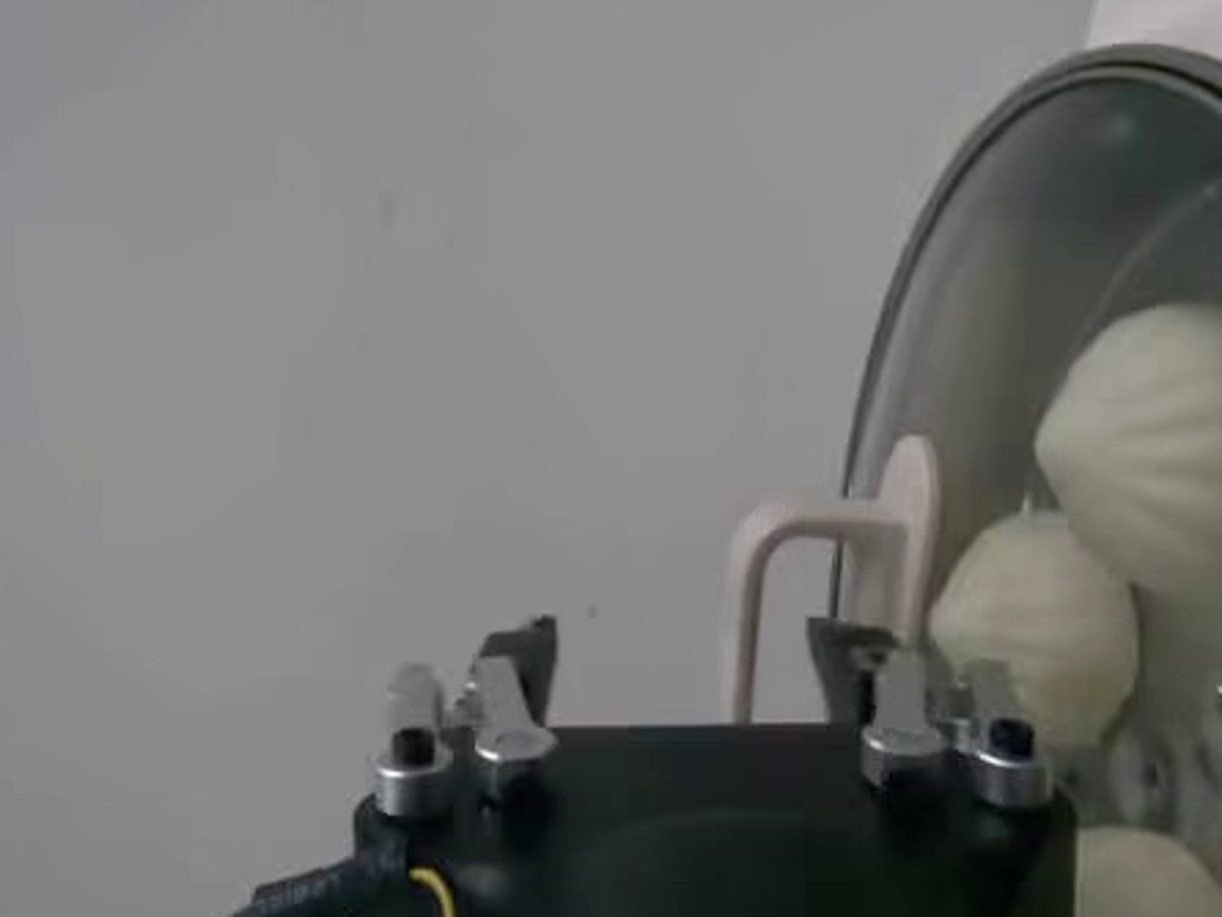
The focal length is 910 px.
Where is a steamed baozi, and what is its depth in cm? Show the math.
Pixel: (1187, 435)
Edge pixels: (1186, 306), (1186, 591)
Span in the image = 591 − 306 = 285 px
Physical span ≈ 6.8 cm
Depth = focal length × physical span ÷ span in the image = 910 × 6.8 ÷ 285 = 21.7 cm
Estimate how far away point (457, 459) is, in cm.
51.9
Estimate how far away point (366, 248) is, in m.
0.51
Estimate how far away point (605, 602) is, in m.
0.53
